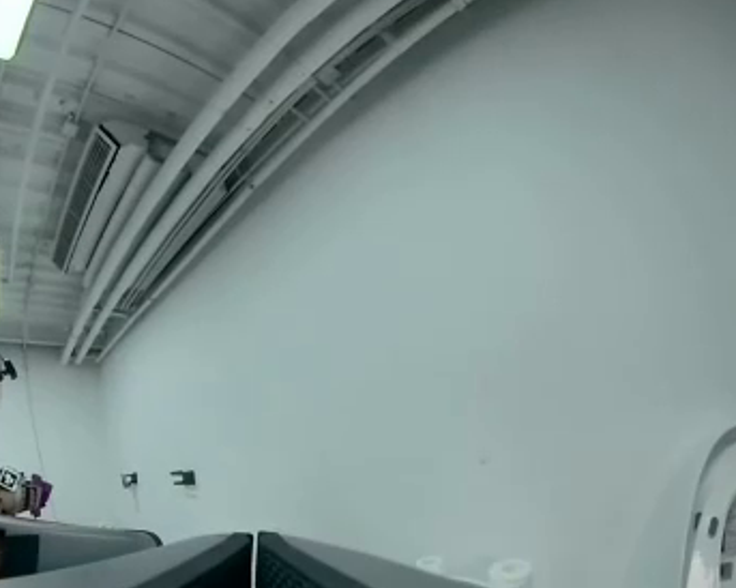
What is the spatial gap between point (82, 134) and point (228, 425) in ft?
6.020

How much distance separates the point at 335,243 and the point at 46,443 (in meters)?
3.606

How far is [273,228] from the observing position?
5.392ft

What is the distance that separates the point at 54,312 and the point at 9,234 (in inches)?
51.45

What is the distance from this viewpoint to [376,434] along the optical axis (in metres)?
1.082

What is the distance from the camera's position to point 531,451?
33.05 inches

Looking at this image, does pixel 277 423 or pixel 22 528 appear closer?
pixel 22 528

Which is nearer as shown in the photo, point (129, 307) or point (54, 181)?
point (54, 181)

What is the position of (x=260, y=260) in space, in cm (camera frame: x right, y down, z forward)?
(-53.7, -18.6, 163.8)

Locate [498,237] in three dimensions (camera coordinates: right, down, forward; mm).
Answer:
(403, -181, 1055)

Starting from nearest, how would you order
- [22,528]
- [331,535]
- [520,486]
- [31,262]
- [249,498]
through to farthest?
[22,528] < [520,486] < [331,535] < [249,498] < [31,262]

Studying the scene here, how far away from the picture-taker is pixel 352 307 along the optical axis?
1.272m

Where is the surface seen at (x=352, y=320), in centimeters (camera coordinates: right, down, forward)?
(-5.4, 10.0, 125.7)

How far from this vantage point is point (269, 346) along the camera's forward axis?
146.5cm

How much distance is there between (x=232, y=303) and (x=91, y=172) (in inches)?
42.01

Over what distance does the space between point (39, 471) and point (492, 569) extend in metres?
3.925

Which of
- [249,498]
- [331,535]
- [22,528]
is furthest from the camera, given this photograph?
[249,498]

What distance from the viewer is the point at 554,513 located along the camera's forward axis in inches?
29.58

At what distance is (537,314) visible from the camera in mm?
943

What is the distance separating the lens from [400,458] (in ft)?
3.341

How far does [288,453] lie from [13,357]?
11.881 ft

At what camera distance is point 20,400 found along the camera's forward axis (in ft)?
6.640
